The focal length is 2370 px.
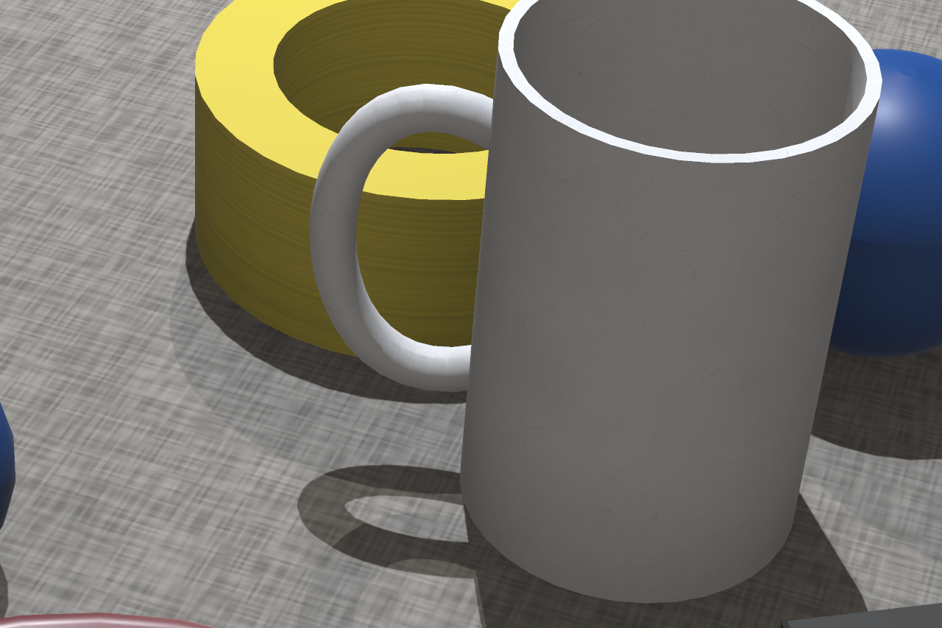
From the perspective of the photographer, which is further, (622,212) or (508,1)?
(508,1)

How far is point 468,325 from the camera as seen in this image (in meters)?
0.56

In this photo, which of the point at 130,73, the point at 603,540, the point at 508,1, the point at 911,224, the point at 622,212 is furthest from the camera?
the point at 130,73

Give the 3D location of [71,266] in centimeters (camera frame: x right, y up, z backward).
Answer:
(-10.0, 1.2, -59.1)

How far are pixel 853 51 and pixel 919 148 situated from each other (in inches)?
2.47

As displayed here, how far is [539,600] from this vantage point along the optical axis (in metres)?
0.51

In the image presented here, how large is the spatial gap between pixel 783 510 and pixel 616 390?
6.2 centimetres

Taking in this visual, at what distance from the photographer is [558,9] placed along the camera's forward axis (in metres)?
0.49

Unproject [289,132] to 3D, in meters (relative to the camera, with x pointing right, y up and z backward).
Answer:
(-0.043, 0.043, -0.558)

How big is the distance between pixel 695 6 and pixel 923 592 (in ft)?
0.45

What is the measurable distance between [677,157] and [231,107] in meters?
0.16

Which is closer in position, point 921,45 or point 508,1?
point 508,1

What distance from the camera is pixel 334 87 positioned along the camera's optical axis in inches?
24.56

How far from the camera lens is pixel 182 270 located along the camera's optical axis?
1.945ft

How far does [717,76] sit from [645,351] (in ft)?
0.25

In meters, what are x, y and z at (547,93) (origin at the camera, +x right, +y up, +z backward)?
(0.016, 0.047, -0.505)

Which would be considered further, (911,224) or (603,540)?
(911,224)

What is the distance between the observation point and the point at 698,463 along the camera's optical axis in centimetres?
48.6

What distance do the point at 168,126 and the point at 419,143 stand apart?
0.07 meters

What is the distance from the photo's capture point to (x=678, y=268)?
1.494 feet

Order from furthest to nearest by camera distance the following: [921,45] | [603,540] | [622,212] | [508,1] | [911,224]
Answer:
1. [921,45]
2. [508,1]
3. [911,224]
4. [603,540]
5. [622,212]

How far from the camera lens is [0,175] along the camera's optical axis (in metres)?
0.62

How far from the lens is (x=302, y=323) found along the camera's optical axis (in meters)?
0.57
